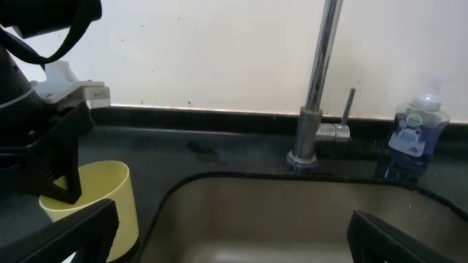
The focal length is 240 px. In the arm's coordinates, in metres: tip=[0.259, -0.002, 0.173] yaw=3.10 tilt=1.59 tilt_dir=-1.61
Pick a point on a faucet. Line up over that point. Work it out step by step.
Faucet: pixel (316, 88)
Going straight down, the gripper lands: below the picture
Gap right in the picture ≈ 0.127 m
Gap up in the picture ≈ 0.303 m
Picture right, in the arm's axes = (cos(yaw), sin(yaw)) = (cos(3.10), sin(3.10)) = (-0.999, 0.042)
Picture up, in the arm's axes = (-sin(yaw), cos(yaw)) = (-0.042, -0.999)
Move = gap right × picture right + gap up × picture up = 0.127 × (-0.999, 0.042) + 0.303 × (-0.042, -0.999) = (-0.140, -0.297) m
Target = tip + move = (0.259, -0.002) + (-0.140, -0.297) = (0.119, -0.299) m
Distance to move = √((-0.140)² + (-0.297)²) = 0.328 m
Already lined up (within 0.02 m)? 0.328 ≥ 0.02, so no
